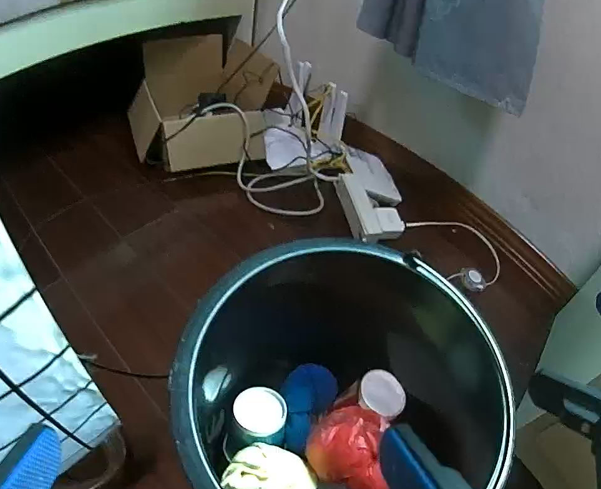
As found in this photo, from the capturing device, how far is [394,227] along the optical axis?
65.4 cm

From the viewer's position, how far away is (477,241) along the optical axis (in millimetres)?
747

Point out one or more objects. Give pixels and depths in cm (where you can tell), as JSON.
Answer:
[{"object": "red plastic bag", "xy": [342, 448], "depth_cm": 30.1}, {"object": "black round bin", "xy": [201, 330], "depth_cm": 22.6}, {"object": "yellow crumpled wad", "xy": [270, 474], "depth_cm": 29.7}, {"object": "blue ball", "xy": [307, 393], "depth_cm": 37.1}, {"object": "cardboard box", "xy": [183, 111]}]

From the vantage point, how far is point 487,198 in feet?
2.39

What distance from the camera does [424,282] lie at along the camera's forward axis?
11.88 inches

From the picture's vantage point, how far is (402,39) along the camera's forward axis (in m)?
0.55

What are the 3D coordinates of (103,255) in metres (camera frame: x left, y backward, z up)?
(0.312, -0.555, -0.010)

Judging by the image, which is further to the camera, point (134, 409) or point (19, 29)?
point (19, 29)

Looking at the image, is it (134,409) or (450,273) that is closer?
(134,409)

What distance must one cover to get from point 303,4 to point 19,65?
2.016ft

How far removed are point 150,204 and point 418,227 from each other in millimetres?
510

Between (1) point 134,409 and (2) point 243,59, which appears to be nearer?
(1) point 134,409

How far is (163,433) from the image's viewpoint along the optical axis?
15.17 inches

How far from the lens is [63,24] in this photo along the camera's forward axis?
51.1 centimetres

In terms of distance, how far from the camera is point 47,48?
1.689 ft

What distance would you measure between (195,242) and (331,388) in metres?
0.34

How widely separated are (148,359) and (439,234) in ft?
1.91

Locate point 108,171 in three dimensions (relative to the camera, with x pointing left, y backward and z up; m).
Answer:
(0.383, -0.709, 0.165)
